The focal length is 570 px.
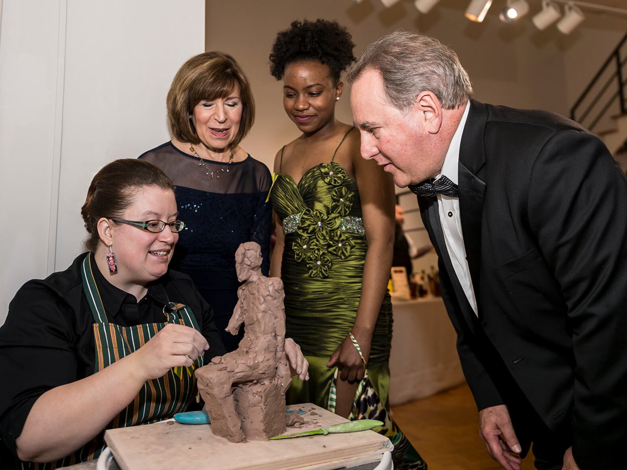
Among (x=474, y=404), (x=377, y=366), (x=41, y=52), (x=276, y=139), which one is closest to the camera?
(x=41, y=52)

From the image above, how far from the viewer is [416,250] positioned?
22.3 ft

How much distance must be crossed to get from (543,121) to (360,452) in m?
0.90

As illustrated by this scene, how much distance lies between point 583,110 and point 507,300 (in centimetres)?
900

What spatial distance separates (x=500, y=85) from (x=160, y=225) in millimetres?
8106

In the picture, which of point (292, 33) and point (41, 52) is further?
point (292, 33)

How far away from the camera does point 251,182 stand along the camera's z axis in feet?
7.47

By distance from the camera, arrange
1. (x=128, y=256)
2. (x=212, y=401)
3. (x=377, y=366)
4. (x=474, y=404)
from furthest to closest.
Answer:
(x=474, y=404) > (x=377, y=366) > (x=128, y=256) > (x=212, y=401)

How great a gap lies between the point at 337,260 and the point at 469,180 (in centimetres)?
95

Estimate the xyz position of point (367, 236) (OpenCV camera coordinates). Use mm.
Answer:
(222, 6, 2311)

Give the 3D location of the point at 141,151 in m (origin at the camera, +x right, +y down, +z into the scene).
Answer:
(-0.65, -0.32, 2.15)

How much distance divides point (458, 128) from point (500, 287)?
1.46ft

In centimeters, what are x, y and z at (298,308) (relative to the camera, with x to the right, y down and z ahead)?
(-6, 31, 239)

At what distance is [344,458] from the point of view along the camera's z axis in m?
1.20

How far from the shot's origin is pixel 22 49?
1.95 metres

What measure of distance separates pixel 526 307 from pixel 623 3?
8337 millimetres

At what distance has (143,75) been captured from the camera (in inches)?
84.9

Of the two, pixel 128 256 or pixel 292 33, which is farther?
pixel 292 33

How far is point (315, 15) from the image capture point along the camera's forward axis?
681 cm

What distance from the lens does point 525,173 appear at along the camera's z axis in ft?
4.43

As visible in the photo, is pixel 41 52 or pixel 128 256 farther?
pixel 41 52

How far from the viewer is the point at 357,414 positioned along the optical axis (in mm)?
2233

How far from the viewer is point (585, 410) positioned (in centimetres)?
132
